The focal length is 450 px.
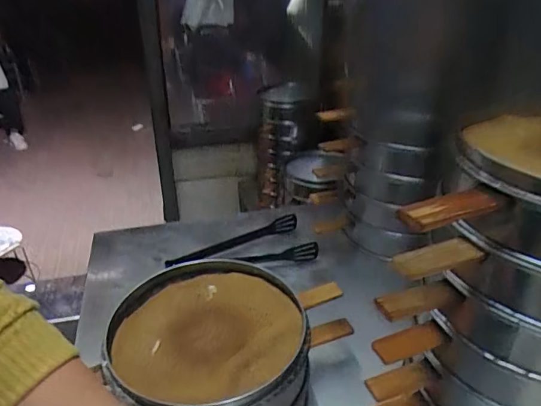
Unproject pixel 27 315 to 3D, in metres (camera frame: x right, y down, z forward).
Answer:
(-0.181, 0.084, 0.339)

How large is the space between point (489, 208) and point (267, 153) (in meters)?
1.336

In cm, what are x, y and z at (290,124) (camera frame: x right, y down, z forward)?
(6.4, -25.2, 145.4)

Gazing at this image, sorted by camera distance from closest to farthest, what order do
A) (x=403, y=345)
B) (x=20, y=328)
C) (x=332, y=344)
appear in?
(x=20, y=328)
(x=403, y=345)
(x=332, y=344)

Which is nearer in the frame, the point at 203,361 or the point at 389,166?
the point at 203,361

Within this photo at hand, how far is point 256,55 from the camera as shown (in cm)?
202.7

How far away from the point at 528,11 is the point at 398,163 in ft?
1.002

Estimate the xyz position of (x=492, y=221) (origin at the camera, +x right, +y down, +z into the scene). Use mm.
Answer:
(197, 17, 403)

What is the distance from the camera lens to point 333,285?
64.7 cm

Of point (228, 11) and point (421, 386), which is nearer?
point (421, 386)

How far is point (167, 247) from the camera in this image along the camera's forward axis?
88.4cm

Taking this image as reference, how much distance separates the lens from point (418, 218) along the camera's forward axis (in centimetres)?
34.8

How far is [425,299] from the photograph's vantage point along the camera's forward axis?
1.449ft

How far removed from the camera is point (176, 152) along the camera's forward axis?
67.56 inches

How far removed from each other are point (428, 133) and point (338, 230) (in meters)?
0.272

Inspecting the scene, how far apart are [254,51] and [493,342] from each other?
1.800 meters

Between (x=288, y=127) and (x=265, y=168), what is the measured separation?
20.0cm

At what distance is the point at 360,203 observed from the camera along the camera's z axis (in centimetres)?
87.6

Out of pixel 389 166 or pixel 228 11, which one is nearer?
pixel 389 166

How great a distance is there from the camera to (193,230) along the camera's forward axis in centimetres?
105.0

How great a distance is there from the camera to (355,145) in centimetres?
79.3

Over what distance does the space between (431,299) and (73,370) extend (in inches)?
12.76

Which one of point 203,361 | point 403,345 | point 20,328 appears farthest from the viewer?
point 203,361
